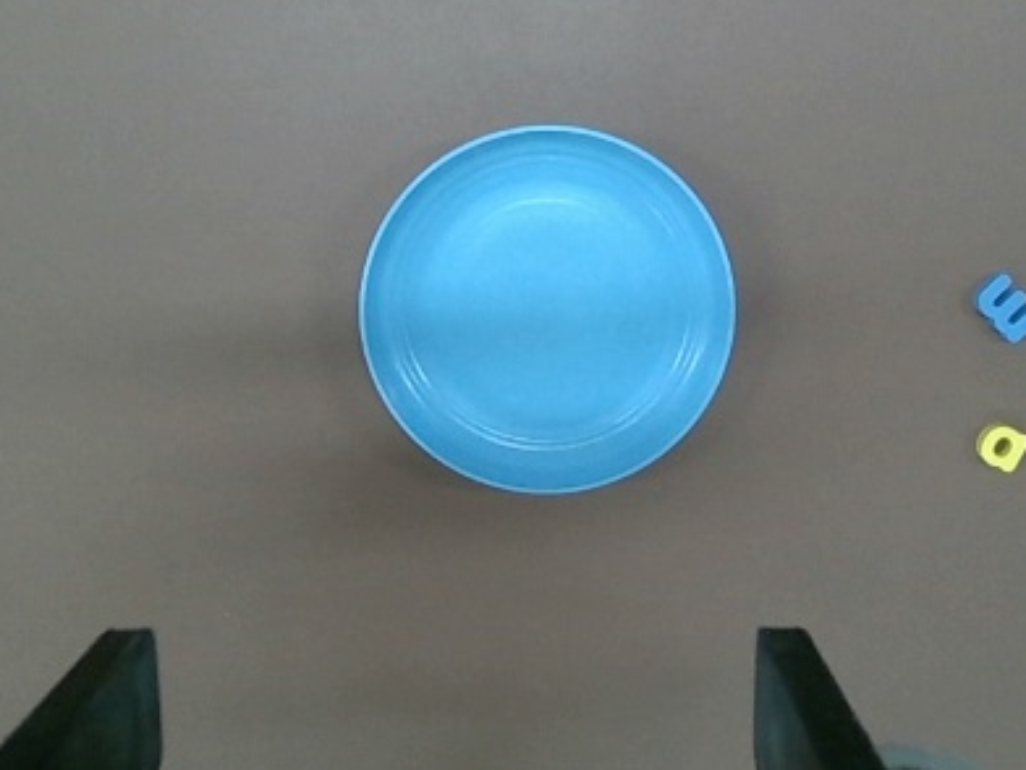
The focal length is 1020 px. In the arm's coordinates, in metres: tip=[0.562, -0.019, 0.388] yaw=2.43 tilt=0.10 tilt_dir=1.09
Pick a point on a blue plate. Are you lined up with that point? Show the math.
Blue plate: at (548, 297)
Where the gripper would land: (488, 253)
Offset right in the picture: about 0.032 m
Offset up in the picture: about -0.024 m
Picture right, in the arm's axes = (cos(yaw), sin(yaw)) = (cos(2.43), sin(2.43)) = (-0.757, 0.653)
Picture up, in the arm's axes = (-sin(yaw), cos(yaw)) = (-0.653, -0.757)
Move = offset right * picture right + offset up * picture up = 0.032 * (-0.757, 0.653) + (-0.024) * (-0.653, -0.757) = (-0.009, 0.039) m
New position = tip + move = (0.562, -0.019) + (-0.009, 0.039) = (0.553, 0.020) m
Length of the move = sqrt((-0.009)^2 + 0.039^2) = 0.040 m
Lined up (within 0.02 m)? 0.040 >= 0.02, so no
